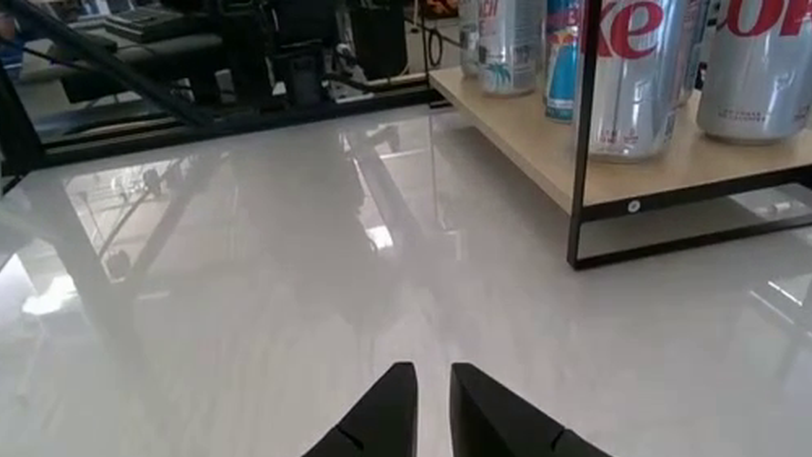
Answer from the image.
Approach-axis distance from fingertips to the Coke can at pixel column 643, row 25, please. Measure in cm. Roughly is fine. The forward distance from the fingertips along the tool axis to the Coke can at pixel column 643, row 25 is 25 centimeters.
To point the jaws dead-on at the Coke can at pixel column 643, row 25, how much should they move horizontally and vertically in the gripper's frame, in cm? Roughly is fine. To center the Coke can at pixel column 643, row 25 on the tool axis, the gripper moves 14 centimeters to the right and 10 centimeters up.
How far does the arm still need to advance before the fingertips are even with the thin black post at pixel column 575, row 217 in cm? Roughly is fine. Counting only the direction the gripper points, the thin black post at pixel column 575, row 217 is ahead of the jaw tips by 23 centimeters.
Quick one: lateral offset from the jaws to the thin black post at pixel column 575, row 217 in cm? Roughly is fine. For the fingers to line up with the thin black post at pixel column 575, row 217, the hand should shift 11 centimeters to the right.
